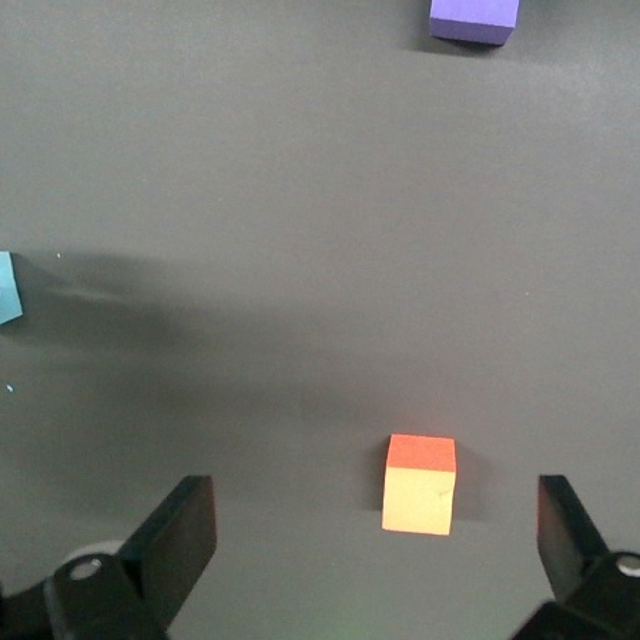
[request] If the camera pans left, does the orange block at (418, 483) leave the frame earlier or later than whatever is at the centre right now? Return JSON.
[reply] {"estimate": "earlier"}
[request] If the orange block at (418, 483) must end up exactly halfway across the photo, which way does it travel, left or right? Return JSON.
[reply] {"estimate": "left"}
